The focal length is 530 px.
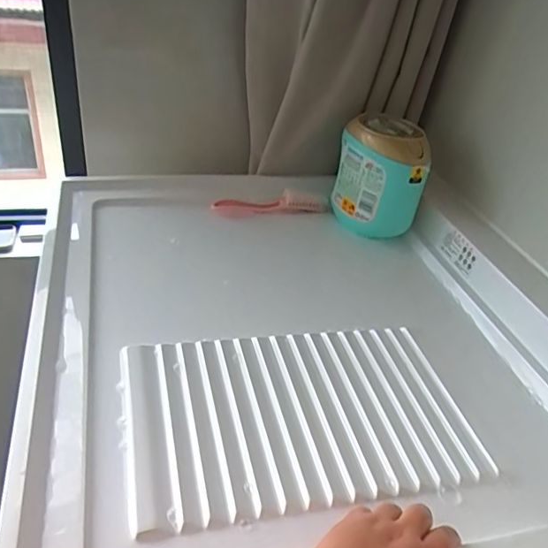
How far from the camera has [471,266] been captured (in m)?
0.74

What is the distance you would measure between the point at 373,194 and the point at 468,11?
1.089 feet

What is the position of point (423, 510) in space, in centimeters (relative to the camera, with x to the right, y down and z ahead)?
(12.1, 19.1, 42.2)

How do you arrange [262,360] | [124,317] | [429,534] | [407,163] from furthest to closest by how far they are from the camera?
[124,317] > [407,163] > [262,360] > [429,534]

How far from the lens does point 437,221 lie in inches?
32.06

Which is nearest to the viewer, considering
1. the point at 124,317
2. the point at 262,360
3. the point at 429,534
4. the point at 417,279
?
the point at 429,534

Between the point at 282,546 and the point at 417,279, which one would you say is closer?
the point at 282,546

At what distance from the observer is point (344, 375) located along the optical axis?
633mm

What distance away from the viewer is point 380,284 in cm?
88.7

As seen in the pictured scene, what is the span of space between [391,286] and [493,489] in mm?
422

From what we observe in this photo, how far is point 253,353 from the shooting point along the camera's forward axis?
61.2 cm

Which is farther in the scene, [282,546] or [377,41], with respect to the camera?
[377,41]

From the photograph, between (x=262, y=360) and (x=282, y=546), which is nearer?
(x=282, y=546)

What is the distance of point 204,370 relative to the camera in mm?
602

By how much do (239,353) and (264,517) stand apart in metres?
0.20

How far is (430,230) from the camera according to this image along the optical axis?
2.687ft

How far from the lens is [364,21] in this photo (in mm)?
773

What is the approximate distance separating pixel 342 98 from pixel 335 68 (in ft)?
0.20

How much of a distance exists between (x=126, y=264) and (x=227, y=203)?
21.1cm

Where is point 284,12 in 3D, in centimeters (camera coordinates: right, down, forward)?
(1.6, -41.0, 83.1)

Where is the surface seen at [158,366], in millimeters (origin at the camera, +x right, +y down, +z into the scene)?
(-128, 102, 582)

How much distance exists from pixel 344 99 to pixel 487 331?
430 millimetres

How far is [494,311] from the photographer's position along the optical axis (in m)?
0.72
